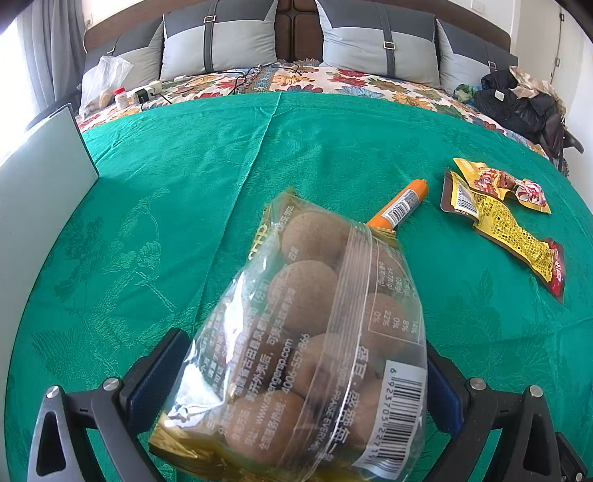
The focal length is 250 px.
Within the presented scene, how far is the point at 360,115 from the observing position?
288 mm

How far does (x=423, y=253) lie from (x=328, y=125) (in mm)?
188

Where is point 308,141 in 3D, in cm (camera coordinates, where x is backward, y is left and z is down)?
(-23.0, -1.2, -9.8)

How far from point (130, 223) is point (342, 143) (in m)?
0.204

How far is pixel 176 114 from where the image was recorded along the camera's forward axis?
1.006 ft

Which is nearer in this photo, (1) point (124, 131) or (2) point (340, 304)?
(2) point (340, 304)

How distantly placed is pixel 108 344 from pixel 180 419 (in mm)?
94

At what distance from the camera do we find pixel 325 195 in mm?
176

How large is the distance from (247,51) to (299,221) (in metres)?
1.089

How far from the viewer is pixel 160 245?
0.146 metres

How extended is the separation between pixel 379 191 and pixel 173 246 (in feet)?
0.504

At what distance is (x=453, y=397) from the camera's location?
54mm

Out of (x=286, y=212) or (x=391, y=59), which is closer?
(x=286, y=212)

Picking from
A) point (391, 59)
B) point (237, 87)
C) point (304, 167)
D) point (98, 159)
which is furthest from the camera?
point (391, 59)

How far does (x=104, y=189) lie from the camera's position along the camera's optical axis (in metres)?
0.195

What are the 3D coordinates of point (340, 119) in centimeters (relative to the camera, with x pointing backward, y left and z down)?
(-27.5, -5.5, -15.1)

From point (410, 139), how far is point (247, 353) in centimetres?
28.6

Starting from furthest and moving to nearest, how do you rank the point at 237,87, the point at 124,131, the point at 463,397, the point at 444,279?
the point at 237,87 → the point at 124,131 → the point at 444,279 → the point at 463,397

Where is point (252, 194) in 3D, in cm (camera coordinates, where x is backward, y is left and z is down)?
(-17.7, 3.2, -3.4)

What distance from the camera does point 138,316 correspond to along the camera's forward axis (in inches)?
4.47

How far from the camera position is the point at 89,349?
0.096 m

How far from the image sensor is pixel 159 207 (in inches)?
6.71

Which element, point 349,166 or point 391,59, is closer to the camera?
point 349,166
